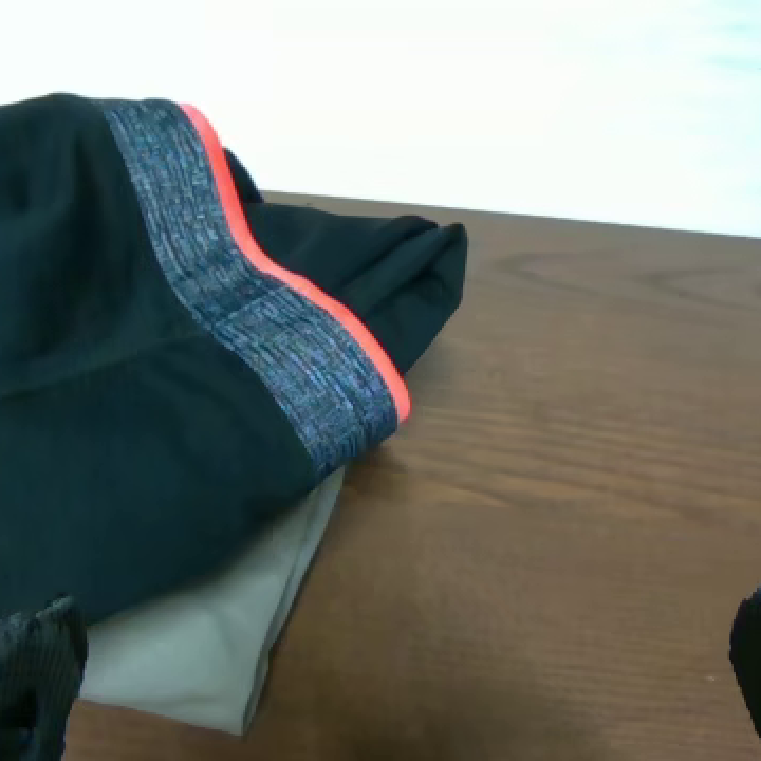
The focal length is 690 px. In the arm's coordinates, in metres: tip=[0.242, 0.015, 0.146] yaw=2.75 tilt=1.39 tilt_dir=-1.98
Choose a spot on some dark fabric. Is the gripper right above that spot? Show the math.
Dark fabric: at (85, 447)
Going straight down, the gripper lands: below the picture
Gap right in the picture ≈ -0.087 m
Gap up in the picture ≈ 0.085 m
Picture right, in the arm's axes = (cos(yaw), sin(yaw)) = (cos(2.75), sin(2.75)) = (-0.924, 0.382)
Picture up, in the arm's axes = (-sin(yaw), cos(yaw)) = (-0.382, -0.924)
Move = gap right × picture right + gap up × picture up = -0.087 × (-0.924, 0.382) + 0.085 × (-0.382, -0.924) = (0.048, -0.112) m
Goal = tip + move = (0.242, 0.015) + (0.048, -0.112) = (0.290, -0.097) m
Distance to move = √(0.048² + (-0.112)²) = 0.122 m
Lined up (within 0.02 m)? 0.122 ≥ 0.02, so no
